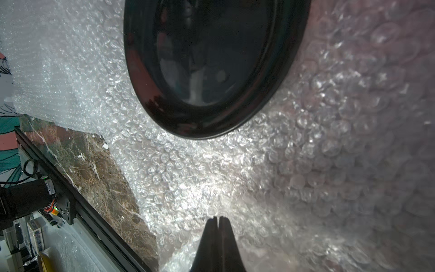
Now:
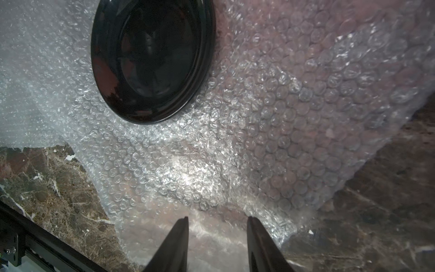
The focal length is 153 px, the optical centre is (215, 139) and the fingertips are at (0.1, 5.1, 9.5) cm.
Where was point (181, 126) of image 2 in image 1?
[227, 144]
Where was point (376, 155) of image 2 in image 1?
out of view
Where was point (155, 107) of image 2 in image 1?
[198, 121]
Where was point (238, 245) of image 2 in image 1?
out of view
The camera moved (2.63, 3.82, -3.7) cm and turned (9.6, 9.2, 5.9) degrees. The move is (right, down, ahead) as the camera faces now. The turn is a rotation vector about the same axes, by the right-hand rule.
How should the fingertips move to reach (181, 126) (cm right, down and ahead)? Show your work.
Match in image 1: (227, 144)
Lens distortion: small
Without the rotation = (227, 144) rotated by (-9.6, -9.2, -5.9) degrees = (204, 170)
Parallax in y = 170 - 126 = 44 px
Pixels from centre = 170 - 139 = 31 px
Depth = (focal length × move down - pixels from centre × move ahead) / parallax = (153 × 3.82 - 31 × (-3.7)) / 44 = (584.46 - (-114.7)) / 44 = 699.16 / 44 = 15.9 cm
Right of the camera = (x - centre x) × depth / focal length = (181 - 215) × 15.9 / 153 = -3.5 cm
Down from the camera = (y - centre y) × depth / focal length = (126 - 139) × 15.9 / 153 = -1.4 cm
Offset = (right, down, depth) - fingertips = (-3.5, -1.4, 15.9) - (0.1, 5.1, 9.5) = (-3.6, -6.5, 6.4) cm
Between the fingers? no
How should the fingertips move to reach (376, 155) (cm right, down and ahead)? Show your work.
Match in image 1: out of view, so can't triangulate
Estimated depth ≈ 11.2 cm
Right of the camera = (x - centre x) × depth / focal length = (376 - 215) × 11.2 / 153 = 11.8 cm
Down from the camera = (y - centre y) × depth / focal length = (155 - 139) × 11.2 / 153 = 1.2 cm
Offset = (right, down, depth) - fingertips = (11.8, 1.2, 11.2) - (0.1, 5.1, 9.5) = (11.7, -3.9, 1.7) cm
Between the fingers? no
